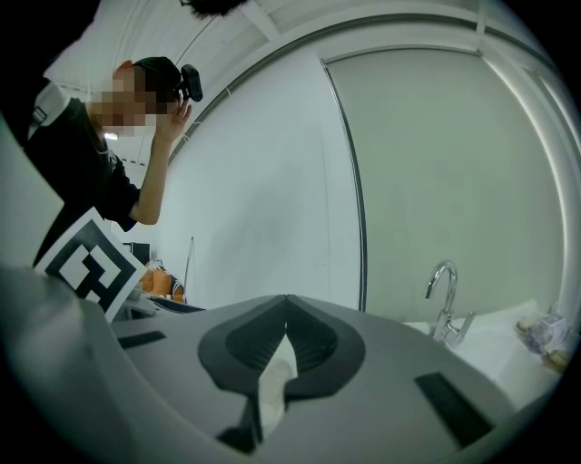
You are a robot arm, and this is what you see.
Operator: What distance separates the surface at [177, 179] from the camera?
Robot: 1.52 metres.
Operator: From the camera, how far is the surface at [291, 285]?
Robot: 0.52 metres.
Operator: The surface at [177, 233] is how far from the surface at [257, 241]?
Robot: 1.26 metres.
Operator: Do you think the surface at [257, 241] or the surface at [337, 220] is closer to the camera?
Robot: The surface at [337, 220].
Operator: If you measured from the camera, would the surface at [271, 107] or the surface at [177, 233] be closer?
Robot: The surface at [271, 107].
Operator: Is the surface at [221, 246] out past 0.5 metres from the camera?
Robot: Yes.
